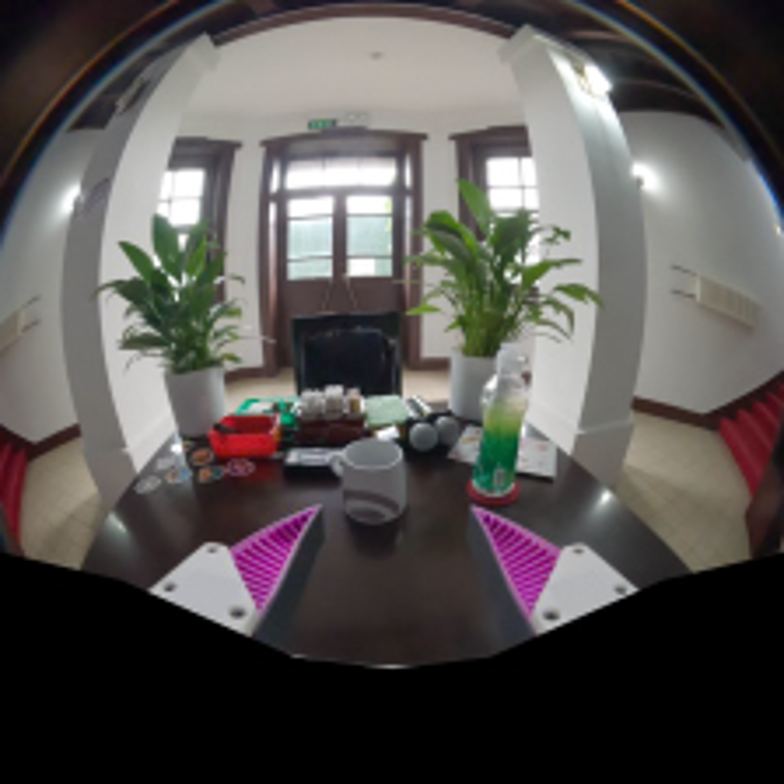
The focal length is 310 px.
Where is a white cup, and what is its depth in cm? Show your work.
Pixel: (372, 481)
Opposite edges: (341, 481), (404, 481)
Apparent span = 404 - 341 = 63 px
Physical span: about 8.4 cm
Distance from the camera = focal length * physical span / apparent span = 310 * 8.4 / 63 = 41.3 cm
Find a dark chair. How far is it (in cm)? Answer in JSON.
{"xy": [348, 355], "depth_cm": 108.0}
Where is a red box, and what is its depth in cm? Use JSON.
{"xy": [246, 439], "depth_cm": 53.2}
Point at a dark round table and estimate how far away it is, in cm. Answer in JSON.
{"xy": [386, 579], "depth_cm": 30.6}
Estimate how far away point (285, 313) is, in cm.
360.8
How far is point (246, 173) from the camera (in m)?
2.56
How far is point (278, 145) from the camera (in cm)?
245.7
